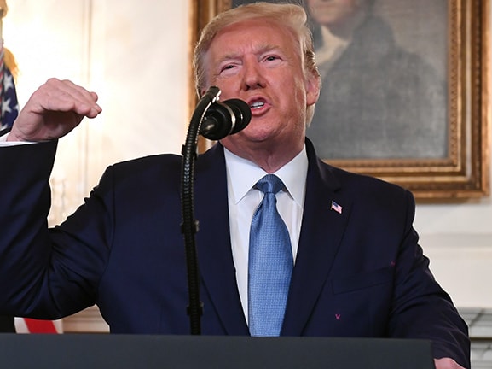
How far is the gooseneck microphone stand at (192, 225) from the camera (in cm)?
135.2
